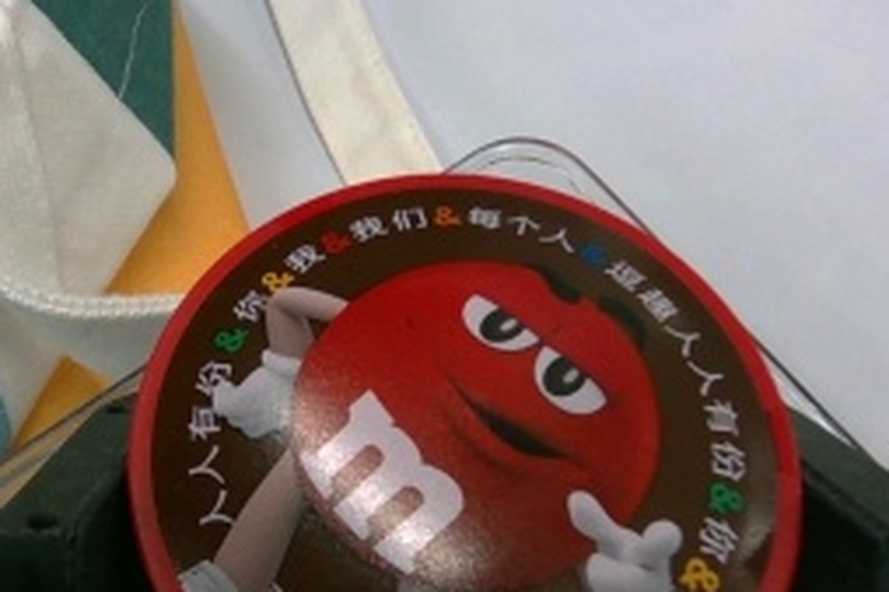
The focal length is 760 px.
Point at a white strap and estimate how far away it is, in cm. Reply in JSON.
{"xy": [376, 145], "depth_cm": 19.9}
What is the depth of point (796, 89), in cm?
21.0
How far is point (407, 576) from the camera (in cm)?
7.1
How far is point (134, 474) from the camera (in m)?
0.075
